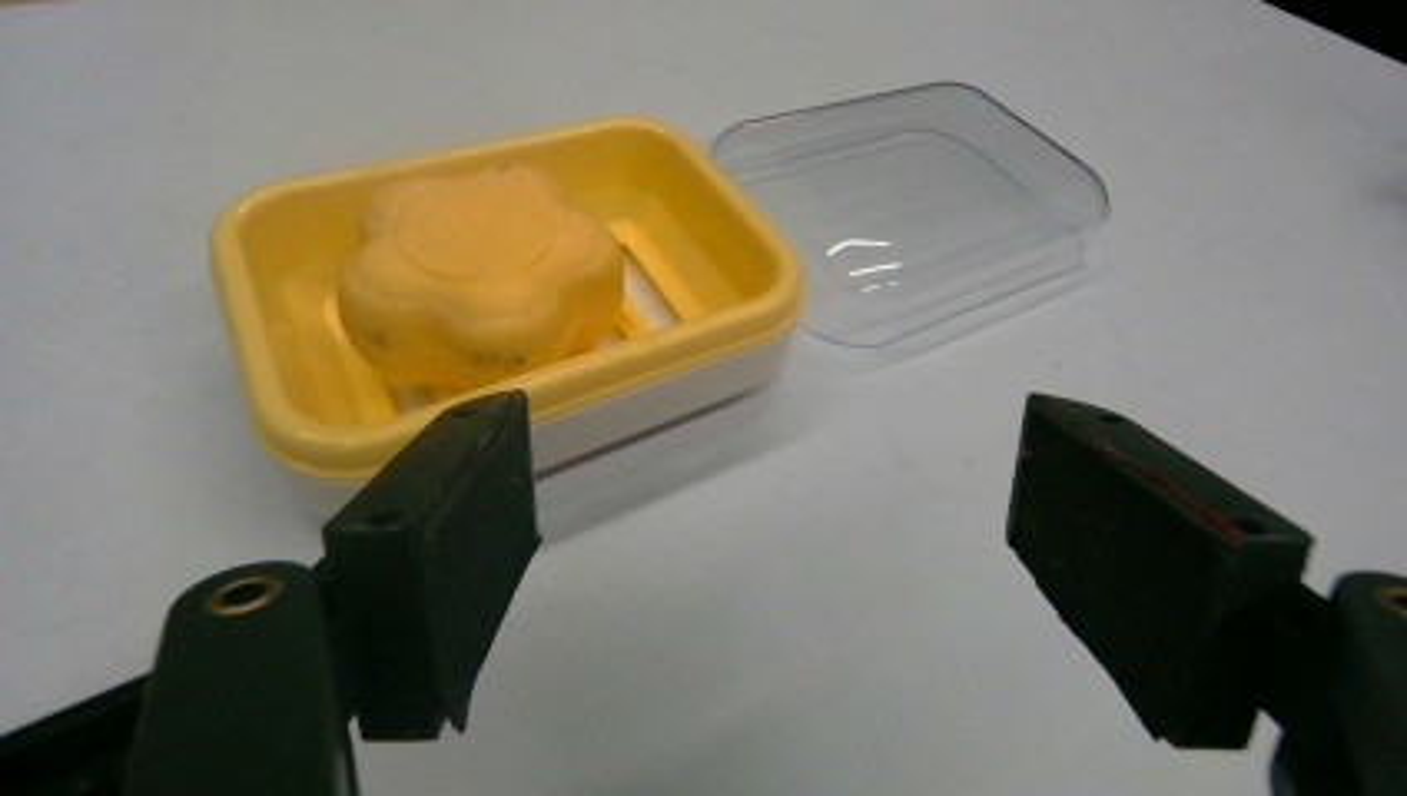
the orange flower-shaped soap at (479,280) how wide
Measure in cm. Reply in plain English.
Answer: A grasp on the orange flower-shaped soap at (479,280) requires a jaw opening of about 6.2 centimeters.
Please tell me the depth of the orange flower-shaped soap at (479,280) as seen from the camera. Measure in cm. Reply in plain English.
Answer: From where the picture was taken, the orange flower-shaped soap at (479,280) is about 15.3 centimeters away.
